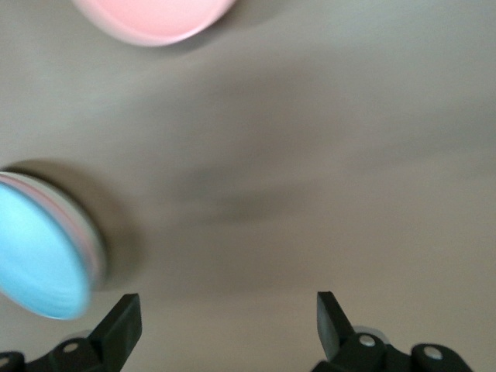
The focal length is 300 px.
Is the blue plate at x=39, y=256 leftwards compared to the claw? yep
Checking: how far is the blue plate at x=39, y=256 from my camera right now? 0.36 m
